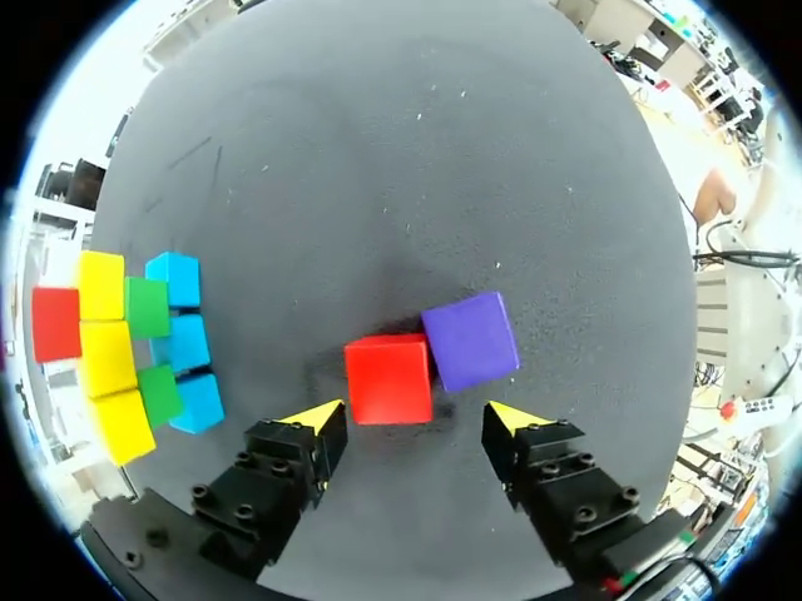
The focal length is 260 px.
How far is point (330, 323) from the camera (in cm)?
12.2
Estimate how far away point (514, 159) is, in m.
0.119
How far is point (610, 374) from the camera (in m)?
0.115
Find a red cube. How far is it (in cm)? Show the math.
Location: (385, 366)
Edge pixels: (348, 383), (429, 376)
Apparent span = √((429 - 348)² + (383 - 376)²) = 81 px
True span ≈ 2.8 cm
Distance = focal length × true span / apparent span = 260 × 2.8 / 81 = 9.0 cm
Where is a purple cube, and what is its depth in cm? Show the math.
Location: (471, 341)
Edge pixels: (460, 302), (484, 383)
Apparent span = √((484 - 460)² + (383 - 302)²) = 84 px
True span ≈ 3.0 cm
Distance = focal length × true span / apparent span = 260 × 3.0 / 84 = 9.3 cm
